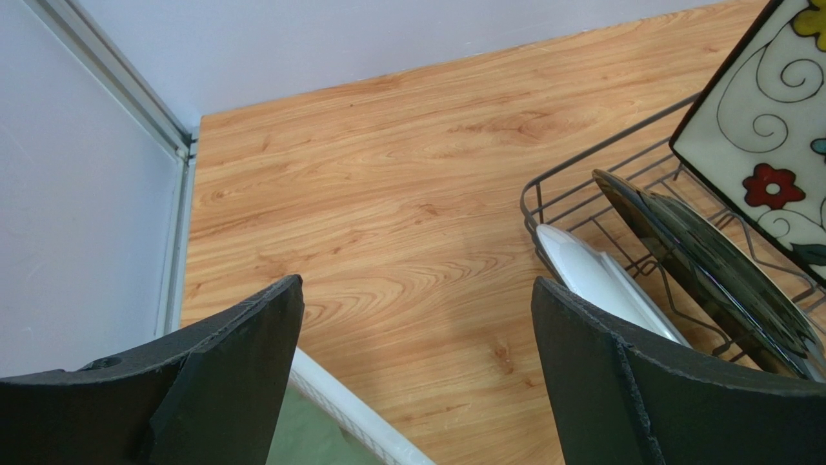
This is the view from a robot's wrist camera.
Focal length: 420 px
Query: how far forward must the claw go to be level with the floral plate at pixel (735, 146)
Report lengths in centimetres. A rough figure will do.
Result: 18 cm
Query: What's the distance from my viewpoint to the dish rack at pixel (577, 210) (centimetres)? A rough figure will do.
Result: 46 cm
Query: How far to the left or right of where the gripper is pointing is the dish rack at pixel (577, 210) (centimetres)? A rough figure will do.
Result: right 17 cm
Query: How far is the floral plate at pixel (735, 146) displaced sideways from the gripper fingers (centimetres)? A rough figure will do.
Result: right 24 cm
